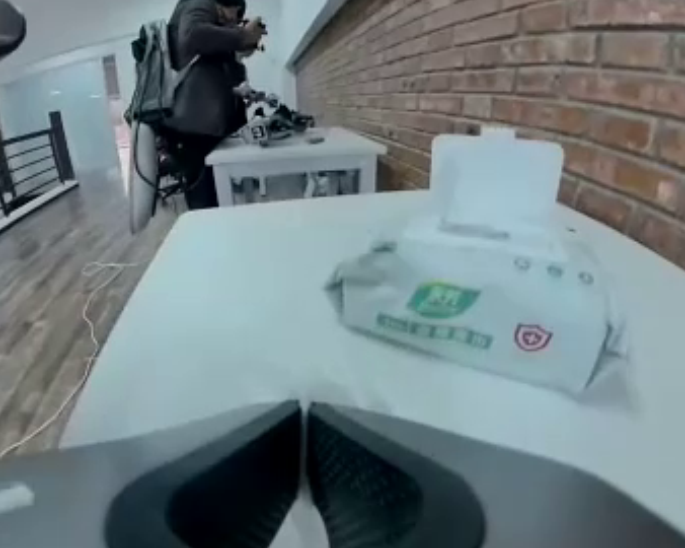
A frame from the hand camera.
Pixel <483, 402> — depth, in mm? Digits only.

154

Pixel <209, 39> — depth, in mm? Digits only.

778

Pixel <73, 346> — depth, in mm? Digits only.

1077

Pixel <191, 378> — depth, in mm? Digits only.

155

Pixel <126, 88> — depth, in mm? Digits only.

3189

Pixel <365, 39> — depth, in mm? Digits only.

1106

